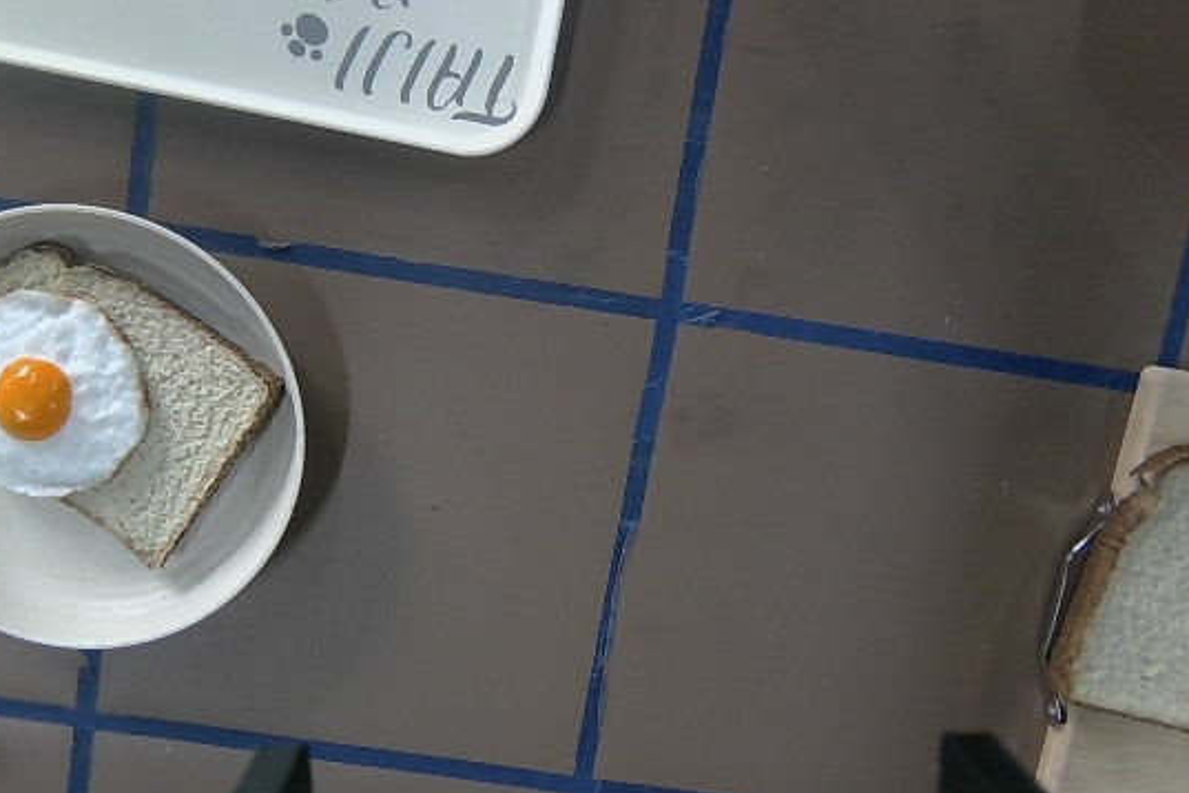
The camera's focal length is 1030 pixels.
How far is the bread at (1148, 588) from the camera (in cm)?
49.7
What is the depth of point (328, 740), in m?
0.503
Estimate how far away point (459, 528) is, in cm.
48.8
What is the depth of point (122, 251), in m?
0.457
